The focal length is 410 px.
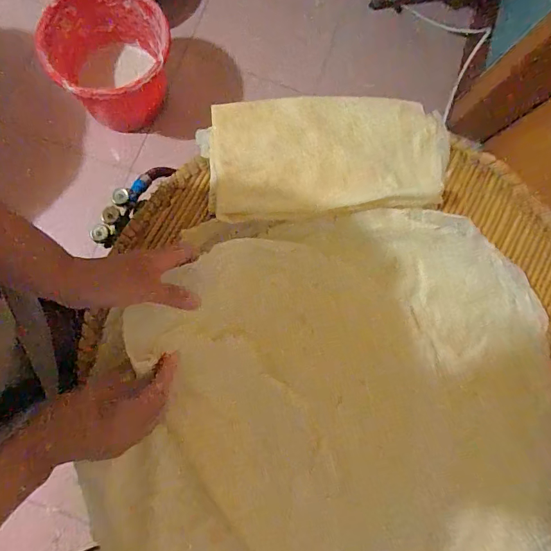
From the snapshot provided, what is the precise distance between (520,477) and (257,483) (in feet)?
0.938

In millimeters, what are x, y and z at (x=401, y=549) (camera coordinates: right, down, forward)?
(130, 285, 487)

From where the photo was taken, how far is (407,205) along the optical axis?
20.30 inches

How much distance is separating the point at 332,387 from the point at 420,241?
207mm

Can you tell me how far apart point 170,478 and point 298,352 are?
0.656 ft

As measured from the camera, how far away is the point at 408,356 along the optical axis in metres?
0.515

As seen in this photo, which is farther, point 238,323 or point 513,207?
point 513,207

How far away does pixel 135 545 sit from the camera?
472mm

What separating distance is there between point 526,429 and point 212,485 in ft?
1.162

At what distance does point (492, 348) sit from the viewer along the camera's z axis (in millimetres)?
516

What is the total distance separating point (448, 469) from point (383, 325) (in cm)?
16.3

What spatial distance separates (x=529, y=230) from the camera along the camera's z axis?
54.7 centimetres

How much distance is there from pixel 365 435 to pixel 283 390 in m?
0.102

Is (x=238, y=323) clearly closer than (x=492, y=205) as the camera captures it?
Yes

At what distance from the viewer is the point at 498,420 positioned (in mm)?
507

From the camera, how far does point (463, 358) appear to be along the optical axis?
0.515 meters

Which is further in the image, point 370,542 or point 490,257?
point 490,257

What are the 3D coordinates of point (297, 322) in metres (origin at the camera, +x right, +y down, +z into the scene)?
(0.025, 0.054, 0.514)

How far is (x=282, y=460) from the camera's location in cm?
49.1

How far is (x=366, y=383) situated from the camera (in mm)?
510

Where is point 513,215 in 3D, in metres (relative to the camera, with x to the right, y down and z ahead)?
(0.302, -0.080, 0.548)
